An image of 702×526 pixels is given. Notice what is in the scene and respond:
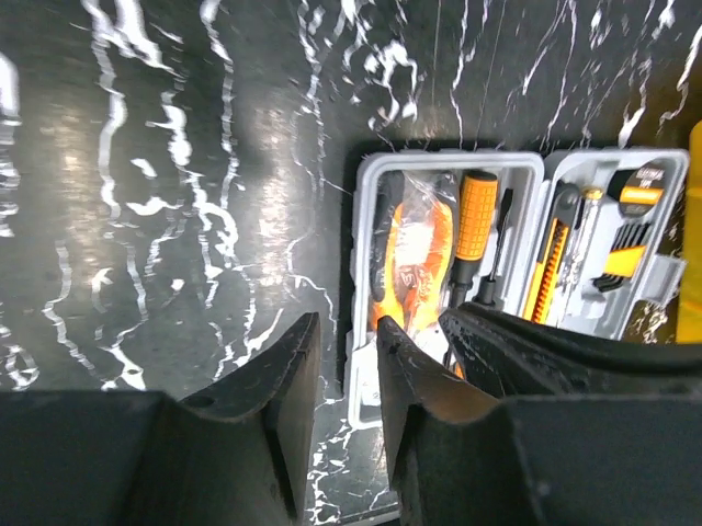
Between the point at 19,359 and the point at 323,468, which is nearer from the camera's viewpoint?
the point at 19,359

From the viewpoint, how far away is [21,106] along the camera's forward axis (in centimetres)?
18.7

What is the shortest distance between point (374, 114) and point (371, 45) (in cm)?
3.5

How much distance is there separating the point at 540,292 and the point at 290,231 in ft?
0.633

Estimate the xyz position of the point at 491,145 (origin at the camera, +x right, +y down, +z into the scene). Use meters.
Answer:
(0.089, -0.078, 0.273)

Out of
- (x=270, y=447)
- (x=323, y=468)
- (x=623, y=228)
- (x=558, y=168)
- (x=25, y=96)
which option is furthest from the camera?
(x=323, y=468)

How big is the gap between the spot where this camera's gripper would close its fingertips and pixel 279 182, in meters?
0.119

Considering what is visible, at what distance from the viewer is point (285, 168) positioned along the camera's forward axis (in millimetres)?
237

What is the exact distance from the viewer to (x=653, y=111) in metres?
0.304

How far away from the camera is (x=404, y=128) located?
250mm

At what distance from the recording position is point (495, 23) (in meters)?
0.240

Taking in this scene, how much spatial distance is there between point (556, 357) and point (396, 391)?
4.35 inches

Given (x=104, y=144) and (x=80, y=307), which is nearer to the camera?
(x=104, y=144)

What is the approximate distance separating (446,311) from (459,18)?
160mm

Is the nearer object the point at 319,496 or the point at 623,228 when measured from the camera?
the point at 623,228

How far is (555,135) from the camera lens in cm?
28.6

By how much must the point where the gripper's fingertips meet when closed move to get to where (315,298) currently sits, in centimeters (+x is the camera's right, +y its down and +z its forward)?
(-2.2, 0.1, 13.1)

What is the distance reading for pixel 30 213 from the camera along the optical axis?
0.206 m

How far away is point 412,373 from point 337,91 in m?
0.182

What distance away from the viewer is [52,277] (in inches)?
8.75

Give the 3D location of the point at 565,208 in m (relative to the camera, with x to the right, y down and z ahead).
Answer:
(0.144, -0.039, 0.287)

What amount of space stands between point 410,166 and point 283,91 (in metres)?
0.077

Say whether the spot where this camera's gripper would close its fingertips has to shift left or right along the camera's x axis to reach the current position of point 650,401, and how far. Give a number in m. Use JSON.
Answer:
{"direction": "right", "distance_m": 0.026}

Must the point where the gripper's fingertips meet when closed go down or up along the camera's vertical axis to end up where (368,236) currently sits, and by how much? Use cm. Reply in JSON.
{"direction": "up", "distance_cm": 3.7}

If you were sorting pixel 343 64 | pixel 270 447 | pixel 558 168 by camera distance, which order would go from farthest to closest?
1. pixel 558 168
2. pixel 343 64
3. pixel 270 447

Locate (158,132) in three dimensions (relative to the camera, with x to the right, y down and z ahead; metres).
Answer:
(-0.096, -0.067, 0.209)

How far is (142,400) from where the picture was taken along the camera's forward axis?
34mm
